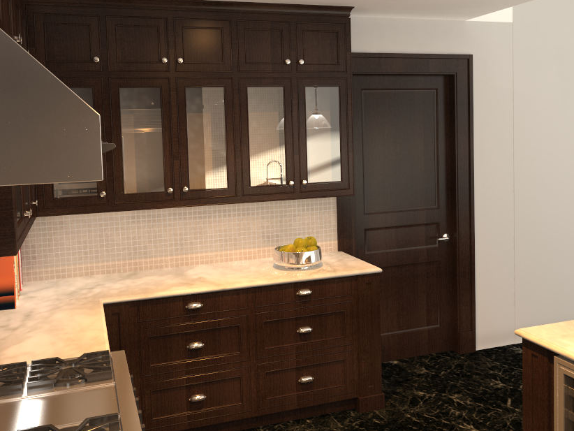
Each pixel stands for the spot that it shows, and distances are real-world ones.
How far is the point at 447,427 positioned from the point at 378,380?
0.50 metres

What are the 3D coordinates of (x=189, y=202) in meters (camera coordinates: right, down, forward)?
(-0.60, -0.08, 3.80)

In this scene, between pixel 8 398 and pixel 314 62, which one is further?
pixel 314 62

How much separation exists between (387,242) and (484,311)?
40.2 inches

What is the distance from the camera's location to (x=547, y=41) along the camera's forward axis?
487 centimetres

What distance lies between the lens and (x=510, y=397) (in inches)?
162

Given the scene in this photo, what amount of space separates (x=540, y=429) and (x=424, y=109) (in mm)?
2673

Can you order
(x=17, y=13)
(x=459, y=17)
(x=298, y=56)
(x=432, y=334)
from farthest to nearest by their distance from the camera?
1. (x=432, y=334)
2. (x=459, y=17)
3. (x=298, y=56)
4. (x=17, y=13)

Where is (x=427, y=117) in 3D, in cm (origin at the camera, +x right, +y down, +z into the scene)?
(109, -75, 470)

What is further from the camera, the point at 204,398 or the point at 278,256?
the point at 278,256

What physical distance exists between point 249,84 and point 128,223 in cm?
118

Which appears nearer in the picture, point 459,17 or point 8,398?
point 8,398

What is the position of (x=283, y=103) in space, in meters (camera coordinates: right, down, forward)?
(-0.02, -0.72, 3.91)

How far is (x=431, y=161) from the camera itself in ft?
15.6

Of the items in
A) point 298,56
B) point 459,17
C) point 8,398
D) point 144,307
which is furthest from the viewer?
point 459,17

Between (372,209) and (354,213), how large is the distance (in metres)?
0.21

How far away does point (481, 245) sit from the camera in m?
4.89

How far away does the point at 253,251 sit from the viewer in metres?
4.28

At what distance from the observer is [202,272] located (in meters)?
3.96

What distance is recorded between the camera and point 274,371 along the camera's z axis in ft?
12.4

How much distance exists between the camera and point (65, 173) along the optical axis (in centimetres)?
154

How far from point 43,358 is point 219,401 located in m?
1.41

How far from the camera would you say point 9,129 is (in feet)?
4.88
